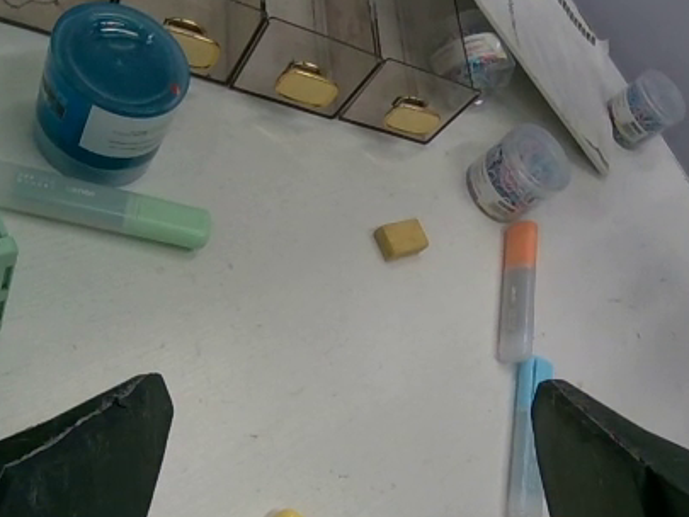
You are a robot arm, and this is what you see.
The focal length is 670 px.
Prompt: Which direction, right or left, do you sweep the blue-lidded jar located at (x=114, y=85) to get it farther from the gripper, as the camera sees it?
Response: left

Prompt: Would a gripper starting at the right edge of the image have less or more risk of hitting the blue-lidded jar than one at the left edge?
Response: less

